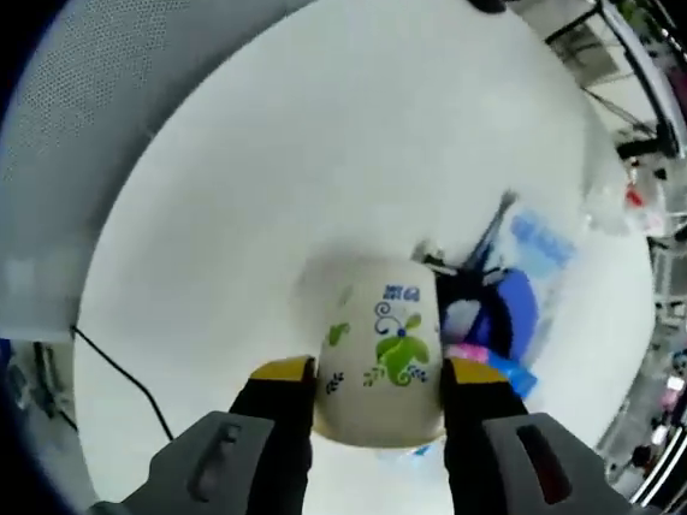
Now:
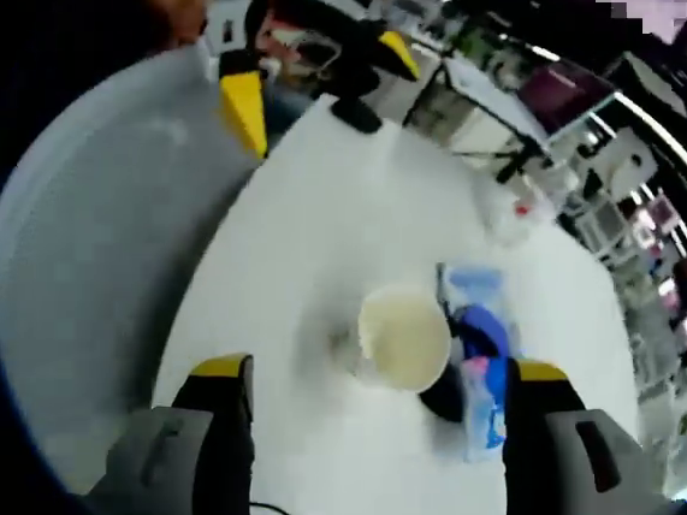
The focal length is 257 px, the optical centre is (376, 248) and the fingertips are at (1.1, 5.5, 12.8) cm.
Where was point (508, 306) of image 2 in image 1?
[559, 293]
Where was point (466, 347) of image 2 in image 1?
[477, 320]
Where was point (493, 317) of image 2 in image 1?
[534, 299]
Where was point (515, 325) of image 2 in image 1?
[550, 322]
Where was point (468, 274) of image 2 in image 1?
[538, 229]
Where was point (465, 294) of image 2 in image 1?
[517, 252]
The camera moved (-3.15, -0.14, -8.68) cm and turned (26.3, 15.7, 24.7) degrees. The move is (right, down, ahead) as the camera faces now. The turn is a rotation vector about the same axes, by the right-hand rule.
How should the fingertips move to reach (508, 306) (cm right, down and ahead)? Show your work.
Match in image 1: (559, 293)
Lens distortion: too large to triangulate
Estimated depth ~ 31.7 cm
Right of the camera ~ 18.4 cm
Down from the camera ~ 8.1 cm
From the fingertips = (right, down, depth) - fingertips = (18.4, 8.1, 31.7) - (1.1, 5.5, 12.8) = (17.3, 2.6, 18.9) cm
Would closing now pinch that exact spot? no
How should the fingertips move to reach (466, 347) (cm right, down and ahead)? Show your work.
Match in image 1: (477, 320)
Lens distortion: too large to triangulate
Estimated depth ~ 25.4 cm
Right of the camera ~ 9.9 cm
Down from the camera ~ 10.9 cm
From the fingertips = (right, down, depth) - fingertips = (9.9, 10.9, 25.4) - (1.1, 5.5, 12.8) = (8.8, 5.4, 12.6) cm
Would closing now pinch that exact spot? no
